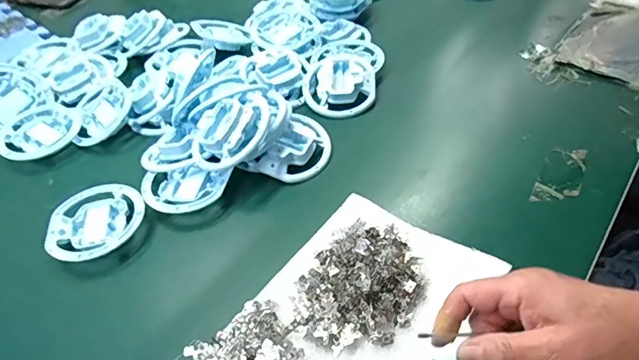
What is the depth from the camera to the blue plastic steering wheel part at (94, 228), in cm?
48.7
